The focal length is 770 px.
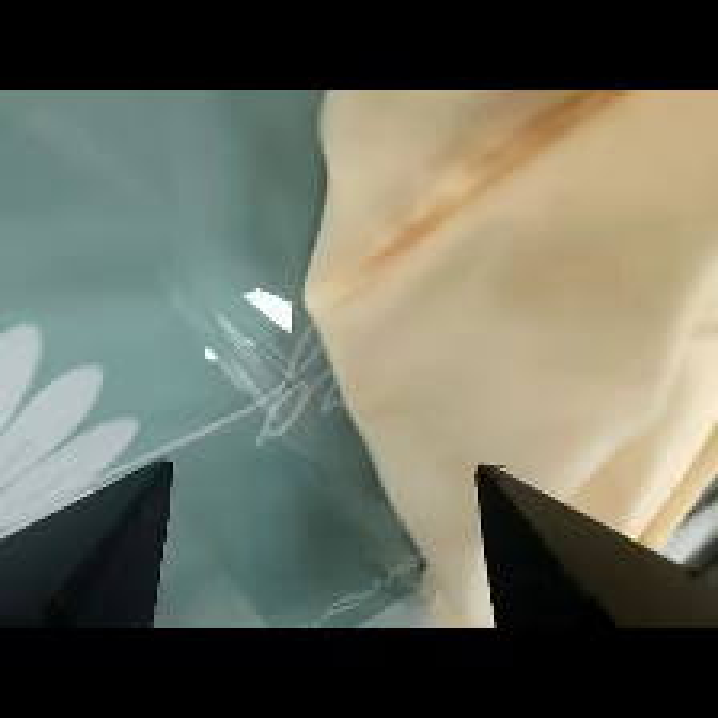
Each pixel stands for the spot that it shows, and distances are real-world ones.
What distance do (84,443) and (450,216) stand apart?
0.123m

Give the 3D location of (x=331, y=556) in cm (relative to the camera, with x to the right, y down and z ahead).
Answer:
(-0.1, 6.7, 27.8)

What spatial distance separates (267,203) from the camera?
195 millimetres

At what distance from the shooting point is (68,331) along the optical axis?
7.00 inches

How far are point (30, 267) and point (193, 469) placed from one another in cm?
7.7

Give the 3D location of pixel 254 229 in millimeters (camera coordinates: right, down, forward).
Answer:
(-20, -36, 196)

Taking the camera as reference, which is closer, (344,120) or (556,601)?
(556,601)

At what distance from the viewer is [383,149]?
8.03 inches

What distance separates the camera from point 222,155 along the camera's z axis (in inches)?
7.16

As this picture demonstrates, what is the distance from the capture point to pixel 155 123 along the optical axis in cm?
16.9

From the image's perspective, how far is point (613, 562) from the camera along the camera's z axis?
0.284 ft

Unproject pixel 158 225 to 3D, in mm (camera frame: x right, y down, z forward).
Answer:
(-41, -34, 180)

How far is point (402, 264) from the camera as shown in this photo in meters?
0.228

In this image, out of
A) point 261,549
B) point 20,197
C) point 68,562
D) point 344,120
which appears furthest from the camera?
point 261,549

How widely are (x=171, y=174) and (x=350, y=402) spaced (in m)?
0.096

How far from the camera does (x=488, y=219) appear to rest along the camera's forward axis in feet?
0.784

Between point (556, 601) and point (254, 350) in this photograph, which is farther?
point (254, 350)

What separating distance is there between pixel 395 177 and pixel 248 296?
0.172 feet

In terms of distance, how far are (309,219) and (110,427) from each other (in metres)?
0.075

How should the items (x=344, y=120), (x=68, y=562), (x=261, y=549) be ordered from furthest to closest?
(x=261, y=549)
(x=344, y=120)
(x=68, y=562)

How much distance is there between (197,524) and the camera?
23.0 cm

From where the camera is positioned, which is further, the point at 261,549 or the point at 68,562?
the point at 261,549
